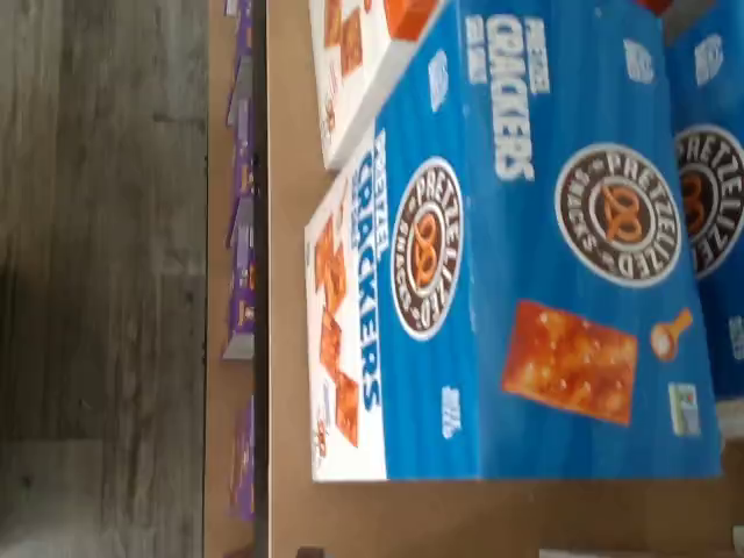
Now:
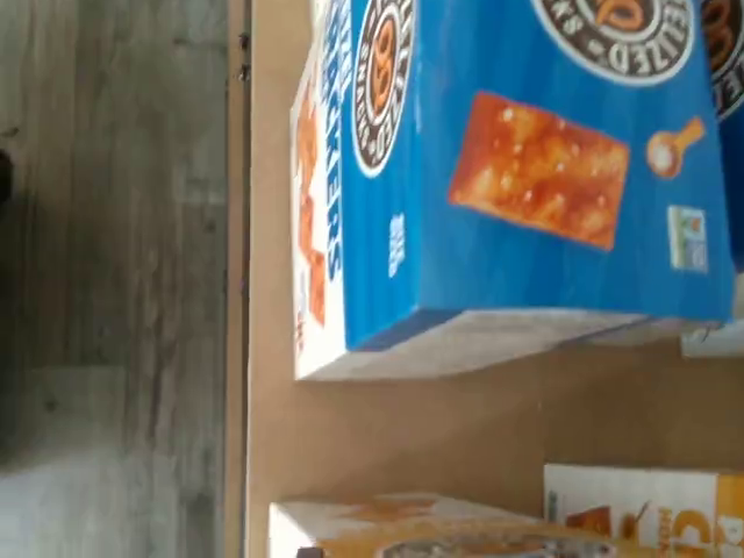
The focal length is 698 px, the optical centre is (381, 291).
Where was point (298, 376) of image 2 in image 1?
[317, 476]
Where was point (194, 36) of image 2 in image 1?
[174, 112]
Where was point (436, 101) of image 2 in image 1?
[487, 306]
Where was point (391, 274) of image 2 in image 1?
[445, 436]
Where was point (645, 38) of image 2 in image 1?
[645, 247]
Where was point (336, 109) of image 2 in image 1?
[371, 263]
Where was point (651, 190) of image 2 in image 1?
[655, 371]
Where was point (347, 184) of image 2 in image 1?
[386, 333]
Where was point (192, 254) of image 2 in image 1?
[171, 324]
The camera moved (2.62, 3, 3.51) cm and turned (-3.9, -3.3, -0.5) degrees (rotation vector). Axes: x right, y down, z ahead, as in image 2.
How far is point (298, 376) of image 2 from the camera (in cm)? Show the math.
Same point in image 1: (317, 476)
Lens distortion: small
With the camera's turn undone = (317, 476) rotated by (3.9, 3.3, 0.5) degrees = (357, 425)
Parallax in x = 357 - 298 = 59 px
Pixels from centre = 357 - 381 = -24 px
Depth = (focal length * move right - pixels from centre * move ahead) / parallax = (698 * 2.62 - (-24) * 3.51) / 59 = (1828.76 - (-84.24)) / 59 = 1913 / 59 = 32.4 cm
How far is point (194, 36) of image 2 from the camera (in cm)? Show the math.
Same point in image 1: (174, 112)
Lens distortion: small
With the camera's turn undone = (174, 112) rotated by (3.9, 3.3, 0.5) degrees = (215, 62)
Parallax in y = 62 - 36 = 26 px
Pixels from centre = 62 - 291 = -229 px
Depth = (focal length * move down - pixels from centre * move ahead) / parallax = (698 * 3 - (-229) * 3.51) / 26 = (2094 - (-803.79)) / 26 = 2897.79 / 26 = 111.5 cm
